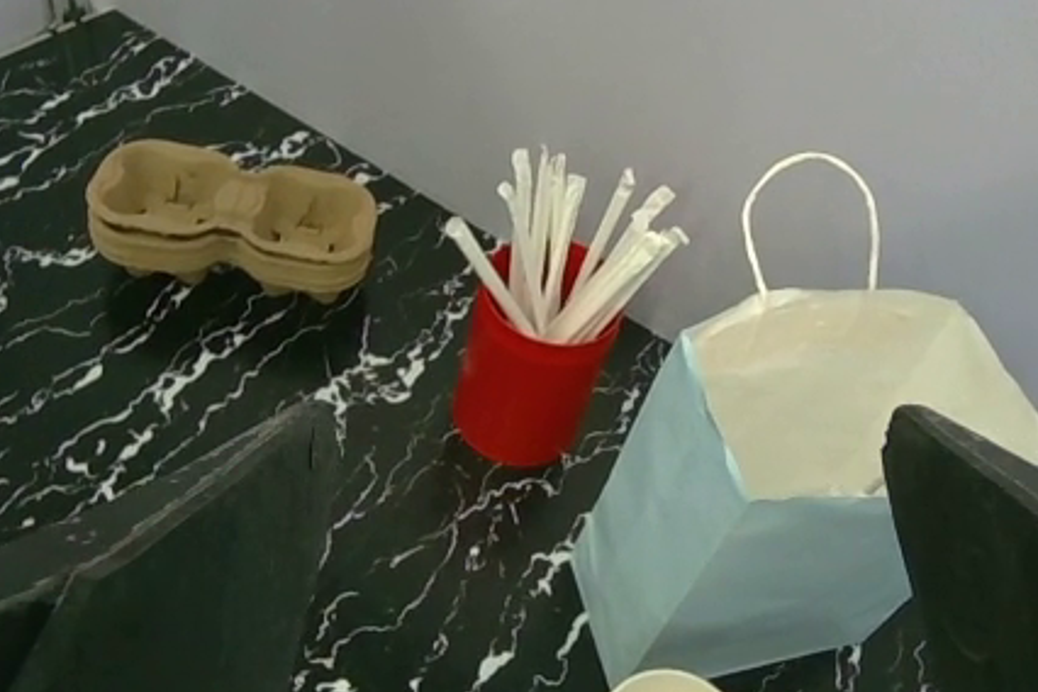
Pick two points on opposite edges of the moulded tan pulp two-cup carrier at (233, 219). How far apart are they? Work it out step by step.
Physical size ~ 21.4 cm
Edge pixels: (89, 198), (371, 239)
Size in the image = sqrt((371 - 89)**2 + (239 - 198)**2) = 285 px
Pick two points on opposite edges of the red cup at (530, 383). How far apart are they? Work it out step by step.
Physical size ~ 9.8 cm
Edge pixels: (462, 368), (588, 397)
Size in the image = sqrt((588 - 462)**2 + (397 - 368)**2) = 129 px
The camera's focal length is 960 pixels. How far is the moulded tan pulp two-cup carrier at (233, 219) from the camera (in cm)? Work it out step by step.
Depth = focal length * physical size / size in the image = 960 * 21.4 / 285 = 72.1 cm
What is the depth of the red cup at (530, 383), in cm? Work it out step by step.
Depth = focal length * physical size / size in the image = 960 * 9.8 / 129 = 72.9 cm
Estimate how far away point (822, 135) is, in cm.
69.2
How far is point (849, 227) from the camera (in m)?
0.727
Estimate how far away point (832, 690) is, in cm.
70.0
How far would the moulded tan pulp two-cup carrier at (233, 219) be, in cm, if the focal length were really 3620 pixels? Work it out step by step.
Depth = focal length * physical size / size in the image = 3620 * 21.4 / 285 = 271.8 cm
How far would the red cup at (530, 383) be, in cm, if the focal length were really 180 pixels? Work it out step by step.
Depth = focal length * physical size / size in the image = 180 * 9.8 / 129 = 13.7 cm
